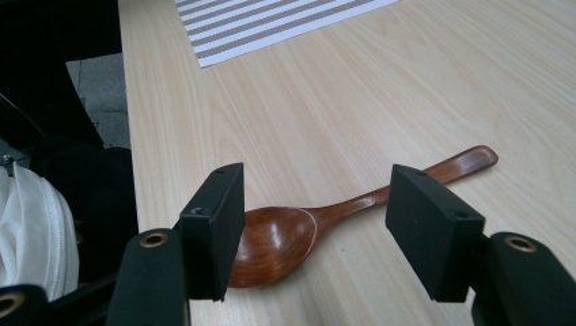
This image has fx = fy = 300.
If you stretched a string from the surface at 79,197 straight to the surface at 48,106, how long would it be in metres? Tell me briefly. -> Around 0.206 meters.
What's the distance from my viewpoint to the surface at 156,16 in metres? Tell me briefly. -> Roughly 0.331 meters from the viewpoint.
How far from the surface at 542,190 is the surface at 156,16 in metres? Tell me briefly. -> The distance is about 0.382 meters.
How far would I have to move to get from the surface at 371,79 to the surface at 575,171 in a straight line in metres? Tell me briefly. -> About 0.139 meters, straight-line.
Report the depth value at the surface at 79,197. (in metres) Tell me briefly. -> Roughly 0.276 meters from the viewpoint.
